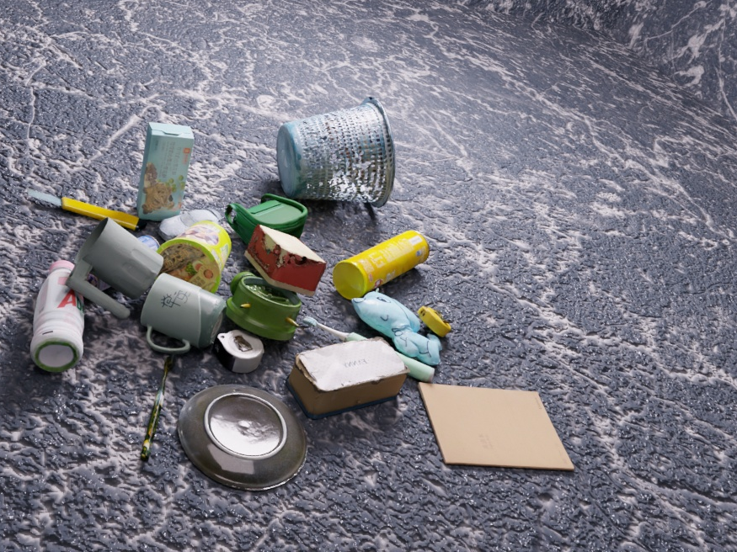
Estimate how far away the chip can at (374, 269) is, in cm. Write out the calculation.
Edge pixels: (334, 287), (428, 243)
Actual size across the view ≈ 18.7 cm
Apparent size = √((428 − 334)² + (287 − 243)²) = 104 px
Focal length ≈ 770 px
Depth = focal length × actual size ÷ apparent size = 770 × 18.7 ÷ 104 = 138.5 cm
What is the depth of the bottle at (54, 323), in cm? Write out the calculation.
Edge pixels: (59, 259), (56, 372)
Actual size across the view ≈ 16.0 cm
Apparent size = √((59 − 56)² + (372 − 259)²) = 113 px
Depth = focal length × actual size ÷ apparent size = 770 × 16.0 ÷ 113 = 109.0 cm
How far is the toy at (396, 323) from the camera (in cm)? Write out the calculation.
Edge pixels: (361, 297), (439, 364)
Actual size across the view ≈ 17.0 cm
Apparent size = √((439 − 361)² + (364 − 297)²) = 103 px
Depth = focal length × actual size ÷ apparent size = 770 × 17.0 ÷ 103 = 127.1 cm
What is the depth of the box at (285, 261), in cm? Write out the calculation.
Edge pixels: (247, 245), (322, 276)
Actual size across the view ≈ 13.4 cm
Apparent size = √((322 − 247)² + (276 − 245)²) = 81 px
Depth = focal length × actual size ÷ apparent size = 770 × 13.4 ÷ 81 = 127.4 cm
